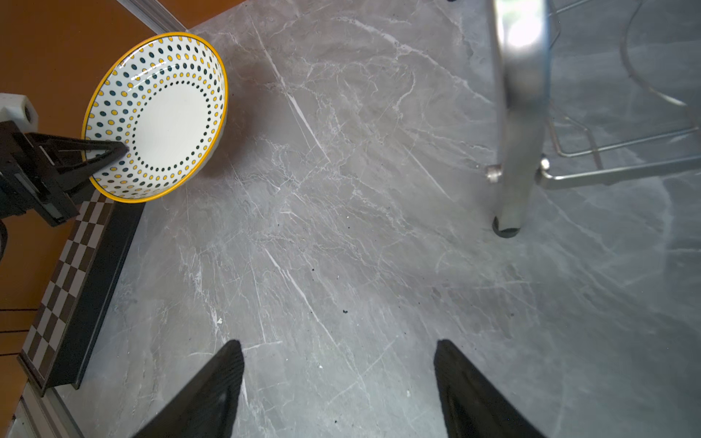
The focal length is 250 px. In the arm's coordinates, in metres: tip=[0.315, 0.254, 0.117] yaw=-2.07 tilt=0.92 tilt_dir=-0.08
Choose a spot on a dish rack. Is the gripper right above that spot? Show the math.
Dish rack: pixel (522, 20)
Going straight down, the gripper lands at: (410, 334)
Error right in the picture ≈ 0.070 m
Error up in the picture ≈ 0.081 m
Picture right, in the arm's axes = (cos(yaw), sin(yaw)) = (cos(-2.07), sin(-2.07)) = (-0.479, -0.878)
Picture up, in the arm's axes = (-sin(yaw), cos(yaw)) = (0.878, -0.479)
Move = error right × picture right + error up × picture up = 0.070 × (-0.479, -0.878) + 0.081 × (0.878, -0.479) = (0.038, -0.100) m
Goal = tip + move = (0.315, 0.254) + (0.038, -0.100) = (0.353, 0.154) m
Length of the move = √(0.038² + (-0.100)²) = 0.107 m
Lined up (within 0.02 m)? 0.107 ≥ 0.02, so no
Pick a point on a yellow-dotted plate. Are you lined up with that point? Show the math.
Yellow-dotted plate: pixel (159, 101)
Going straight down, the gripper lands at: (410, 334)
Error right in the picture ≈ -0.293 m
Error up in the picture ≈ 0.259 m
Picture right, in the arm's axes = (cos(yaw), sin(yaw)) = (cos(-2.07), sin(-2.07)) = (-0.479, -0.878)
Picture up, in the arm's axes = (-sin(yaw), cos(yaw)) = (0.878, -0.479)
Move = error right × picture right + error up × picture up = -0.293 × (-0.479, -0.878) + 0.259 × (0.878, -0.479) = (0.368, 0.133) m
Goal = tip + move = (0.315, 0.254) + (0.368, 0.133) = (0.683, 0.387) m
Length of the move = √(0.368² + 0.133²) = 0.391 m
Lined up (within 0.02 m)? 0.391 ≥ 0.02, so no
